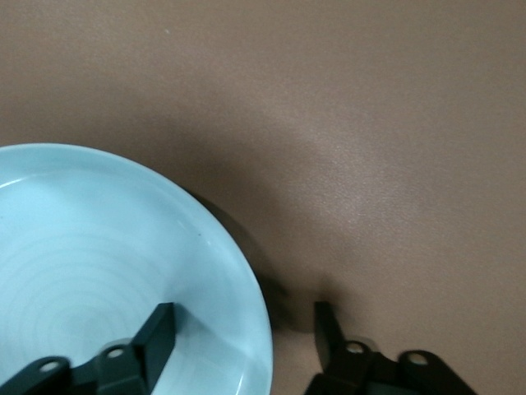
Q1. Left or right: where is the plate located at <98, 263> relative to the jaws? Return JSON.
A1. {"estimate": "left"}

